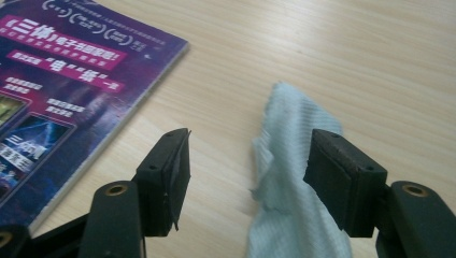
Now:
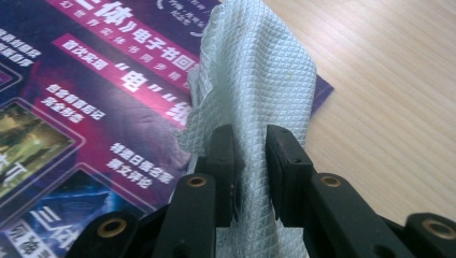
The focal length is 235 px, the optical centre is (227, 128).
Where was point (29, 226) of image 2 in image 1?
[5, 144]
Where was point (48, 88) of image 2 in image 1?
[7, 80]
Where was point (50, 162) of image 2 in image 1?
[12, 115]
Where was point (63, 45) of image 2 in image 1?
[13, 56]
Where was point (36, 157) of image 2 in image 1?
[4, 114]
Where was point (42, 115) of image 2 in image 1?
[5, 93]
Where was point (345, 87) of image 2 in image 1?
[204, 41]
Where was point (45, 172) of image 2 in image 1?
[10, 120]
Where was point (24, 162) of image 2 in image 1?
out of view
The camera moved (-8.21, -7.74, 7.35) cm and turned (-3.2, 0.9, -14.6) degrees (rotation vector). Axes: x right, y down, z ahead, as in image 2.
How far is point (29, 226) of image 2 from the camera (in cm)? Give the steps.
Match in image 1: (5, 144)
Lens distortion: small
With the camera's turn undone = (5, 144) rotated by (3.2, -0.9, 14.6) degrees = (2, 73)
Parallax in y = 73 - 226 = -153 px
Pixels from centre = 73 - 128 = -55 px
Depth = (focal length * move down - pixels from centre * move ahead) / parallax = (235 * (-7.74) - (-55) * 7.35) / (-153) = (-1818.9 - (-404.25)) / (-153) = -1414.65 / (-153) = 9.2 cm
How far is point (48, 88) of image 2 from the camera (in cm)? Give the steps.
Match in image 1: (7, 80)
Lens distortion: small
With the camera's turn undone = (7, 80) rotated by (3.2, -0.9, 14.6) degrees = (17, 9)
Parallax in y = 9 - 88 = -79 px
Pixels from centre = 9 - 128 = -119 px
Depth = (focal length * move down - pixels from centre * move ahead) / parallax = (235 * (-7.74) - (-119) * 7.35) / (-79) = (-1818.9 - (-874.65)) / (-79) = -944.25 / (-79) = 12.0 cm
